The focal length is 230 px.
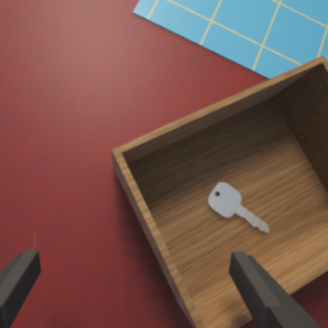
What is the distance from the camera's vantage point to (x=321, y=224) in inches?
7.21

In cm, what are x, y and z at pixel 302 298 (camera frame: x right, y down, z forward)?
(10.3, 10.2, 18.8)

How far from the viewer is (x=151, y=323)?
0.161 meters

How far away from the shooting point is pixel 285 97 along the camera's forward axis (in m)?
0.199

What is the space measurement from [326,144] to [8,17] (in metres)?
0.271

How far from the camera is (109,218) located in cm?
16.7

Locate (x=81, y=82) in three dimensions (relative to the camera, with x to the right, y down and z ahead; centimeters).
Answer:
(-6.9, -6.7, 18.0)

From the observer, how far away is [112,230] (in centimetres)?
16.6

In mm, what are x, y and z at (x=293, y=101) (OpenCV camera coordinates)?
(99, -49, 194)

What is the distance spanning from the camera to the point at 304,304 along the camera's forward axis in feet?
0.615

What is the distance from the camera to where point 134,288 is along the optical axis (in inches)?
6.39

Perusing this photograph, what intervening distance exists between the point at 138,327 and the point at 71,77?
0.638 ft

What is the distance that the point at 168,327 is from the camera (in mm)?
163

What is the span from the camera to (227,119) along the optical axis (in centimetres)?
19.8
